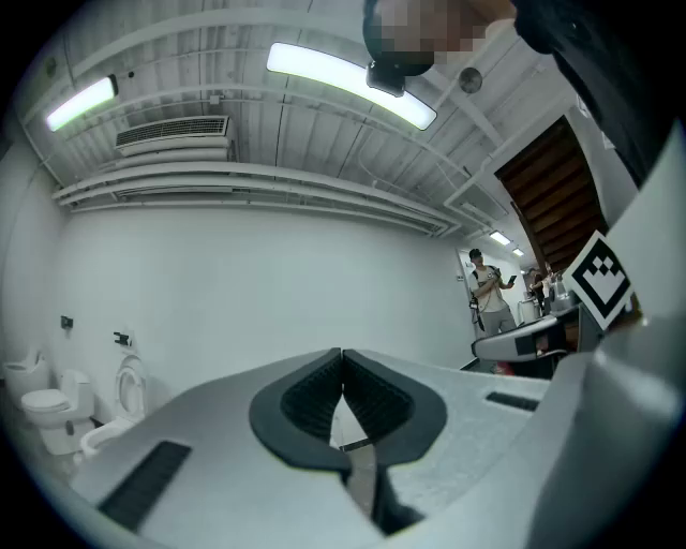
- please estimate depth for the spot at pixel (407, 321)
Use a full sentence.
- The range from the camera to the spot at pixel (407, 321) is 176.5 cm.
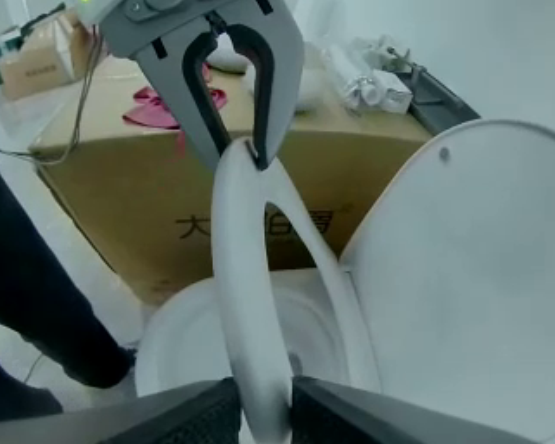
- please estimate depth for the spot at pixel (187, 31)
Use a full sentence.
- The range from the camera to the spot at pixel (187, 31) is 13.5 cm.
